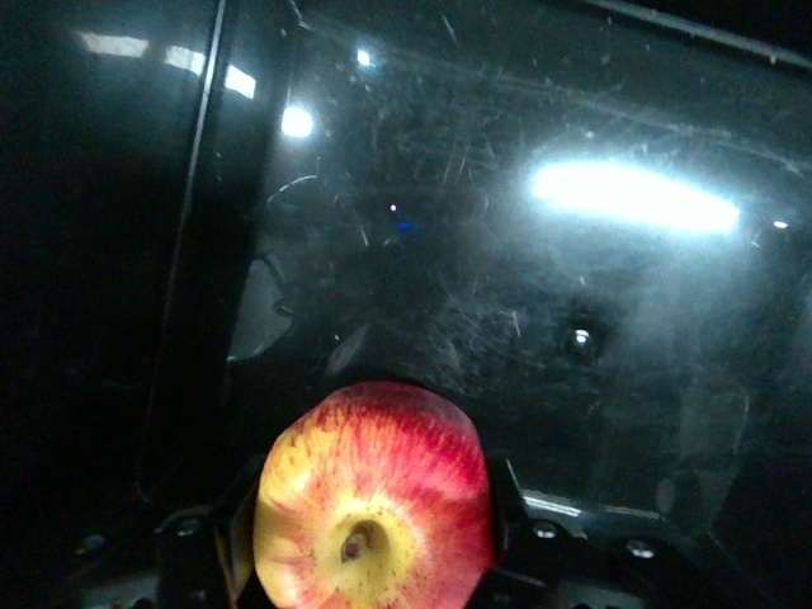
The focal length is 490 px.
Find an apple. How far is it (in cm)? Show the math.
Location: (376, 501)
Edges: (256, 495), (490, 495)
Apparent size = 490 - 256 = 234 px
Physical size ≈ 6.3 cm
Depth = focal length * physical size / apparent size = 490 * 6.3 / 234 = 13.2 cm
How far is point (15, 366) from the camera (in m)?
0.118
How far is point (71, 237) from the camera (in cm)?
12.5
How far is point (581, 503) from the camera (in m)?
0.191
